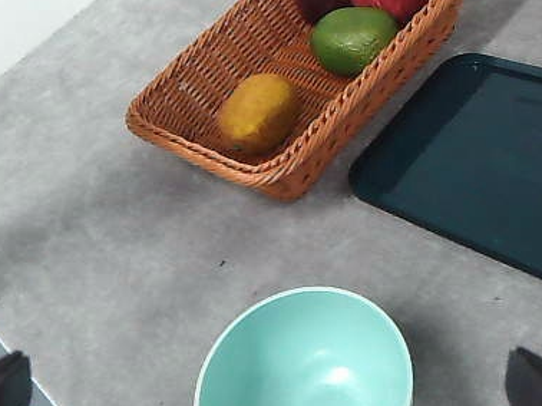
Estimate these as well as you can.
the green fruit distance (gripper tips): 42.9 centimeters
the yellow-brown fruit offset from fingertips along pointing direction: 39.4 centimeters
the yellow-brown fruit lateral position vs fingertips: left: 0.9 centimeters
